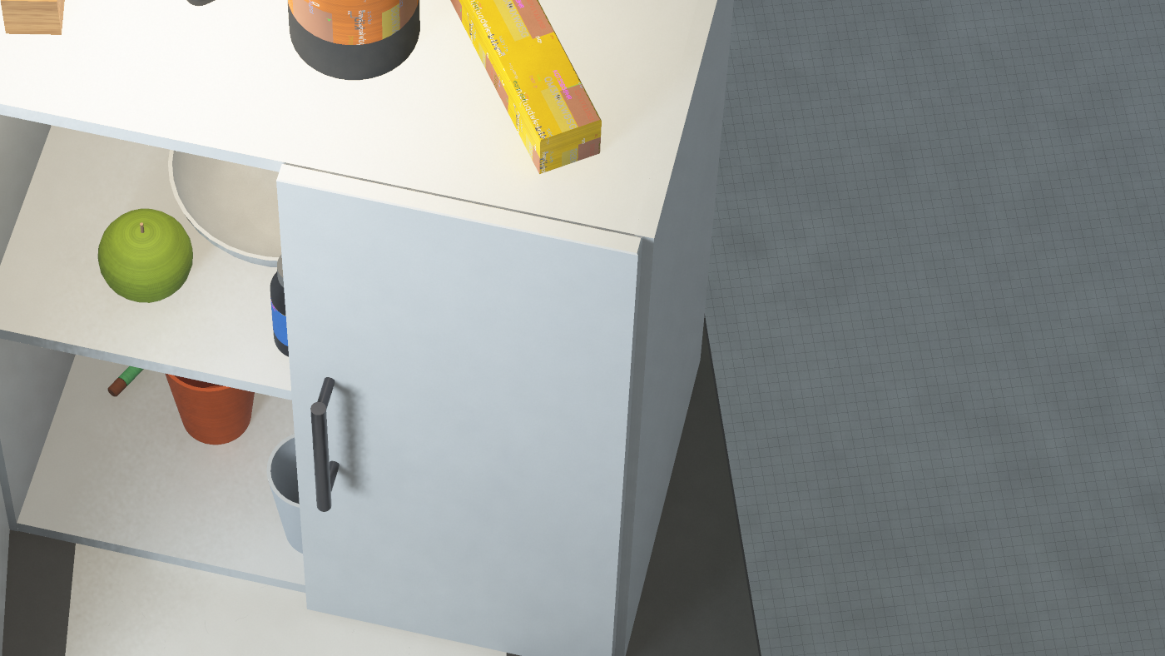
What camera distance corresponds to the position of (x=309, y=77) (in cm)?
269.9

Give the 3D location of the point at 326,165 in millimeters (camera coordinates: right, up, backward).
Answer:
(-168, 107, -2662)

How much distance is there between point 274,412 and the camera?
10.645ft

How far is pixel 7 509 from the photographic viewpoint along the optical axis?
124.72 inches

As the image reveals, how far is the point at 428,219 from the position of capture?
8.703 feet

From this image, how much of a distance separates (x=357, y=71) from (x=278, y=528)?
1.981 ft

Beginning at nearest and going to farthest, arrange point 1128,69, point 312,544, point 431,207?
point 431,207 → point 312,544 → point 1128,69

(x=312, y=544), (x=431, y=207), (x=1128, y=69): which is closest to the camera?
(x=431, y=207)

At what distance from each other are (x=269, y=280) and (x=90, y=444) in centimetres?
33.4

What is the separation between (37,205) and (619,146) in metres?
0.533

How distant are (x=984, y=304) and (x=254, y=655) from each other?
1498 mm

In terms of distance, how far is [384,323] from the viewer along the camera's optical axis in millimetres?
2775

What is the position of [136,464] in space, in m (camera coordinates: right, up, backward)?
(-0.354, -0.109, -3.216)

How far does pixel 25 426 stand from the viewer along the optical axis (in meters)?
3.147

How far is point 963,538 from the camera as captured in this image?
4.284 meters

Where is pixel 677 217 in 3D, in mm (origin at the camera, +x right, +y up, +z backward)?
(66, 76, -2788)

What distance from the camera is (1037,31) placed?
4.638m

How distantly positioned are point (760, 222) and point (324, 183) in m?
1.872

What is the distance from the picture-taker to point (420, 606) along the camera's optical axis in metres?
3.115

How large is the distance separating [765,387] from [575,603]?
1.347 metres

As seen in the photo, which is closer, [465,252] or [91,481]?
[465,252]

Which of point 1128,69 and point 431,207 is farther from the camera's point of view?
point 1128,69

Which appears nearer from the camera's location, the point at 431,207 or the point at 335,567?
the point at 431,207
